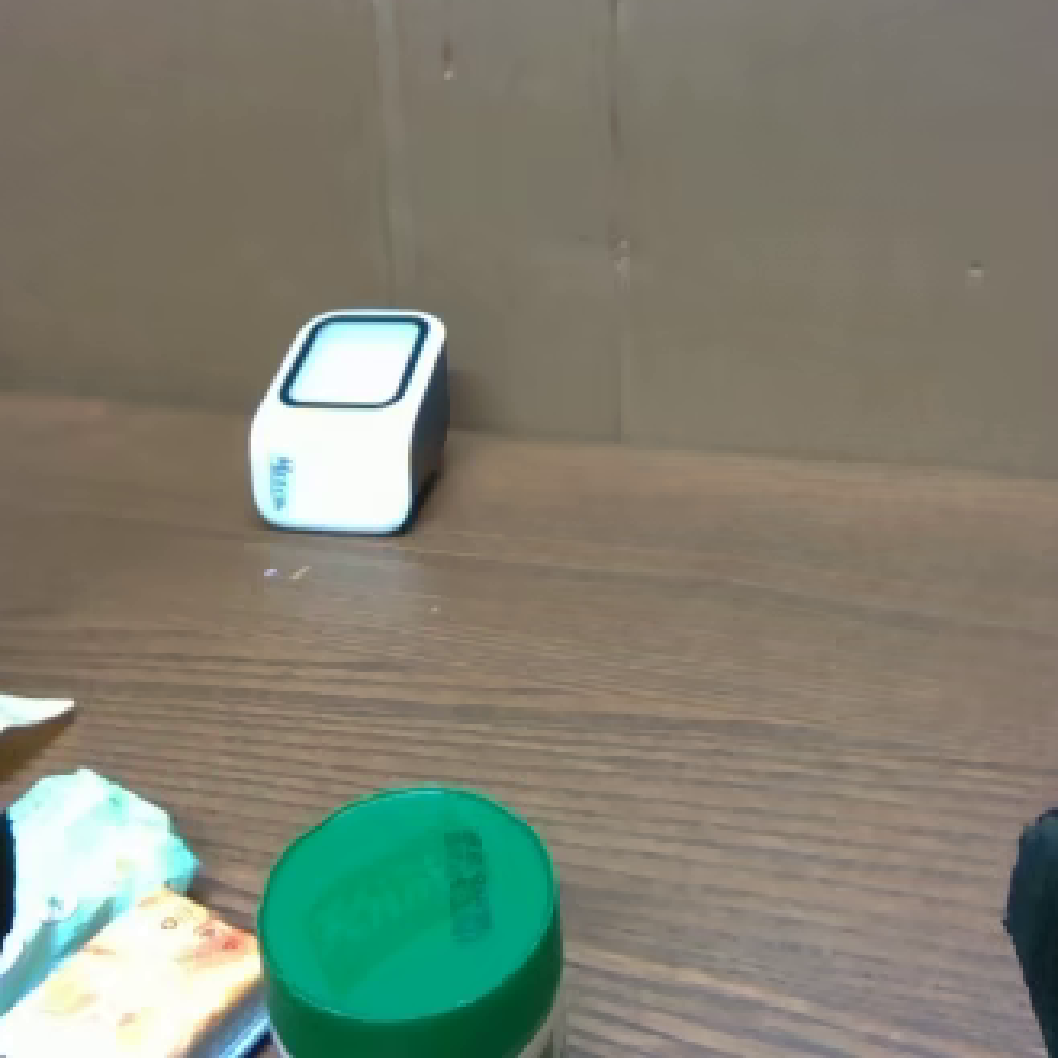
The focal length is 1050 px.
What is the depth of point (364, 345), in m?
0.593
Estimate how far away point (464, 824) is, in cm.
24.5
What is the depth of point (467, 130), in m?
0.616
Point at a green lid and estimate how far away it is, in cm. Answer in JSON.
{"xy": [410, 930], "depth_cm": 22.0}
